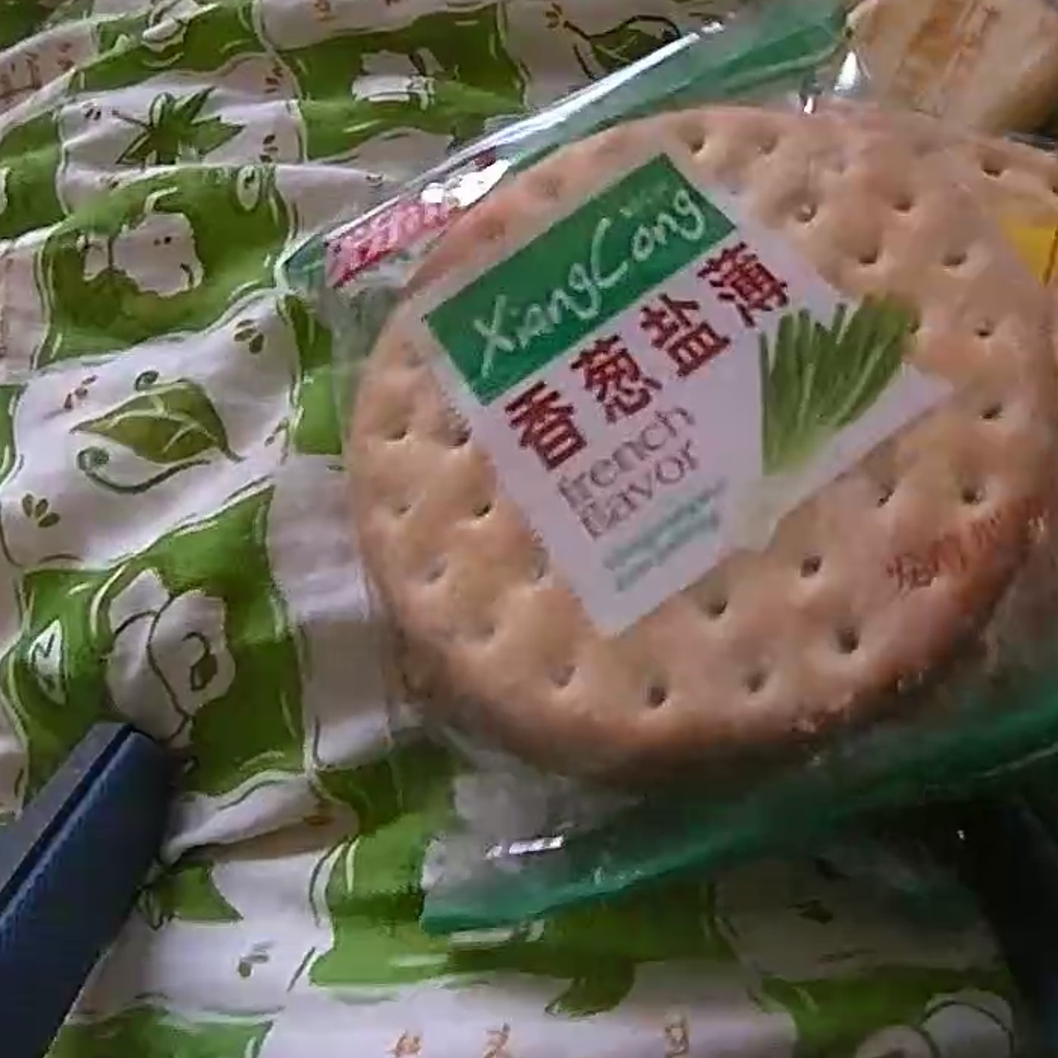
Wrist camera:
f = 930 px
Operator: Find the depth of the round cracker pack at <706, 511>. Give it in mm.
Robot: 82 millimeters
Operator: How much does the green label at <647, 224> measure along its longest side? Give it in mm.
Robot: 32 millimeters
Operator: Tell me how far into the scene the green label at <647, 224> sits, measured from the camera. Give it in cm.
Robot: 9.6 centimeters
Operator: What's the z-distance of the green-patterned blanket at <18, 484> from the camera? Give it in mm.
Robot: 118 millimeters
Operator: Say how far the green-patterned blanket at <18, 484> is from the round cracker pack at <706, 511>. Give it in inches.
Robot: 3.9 inches
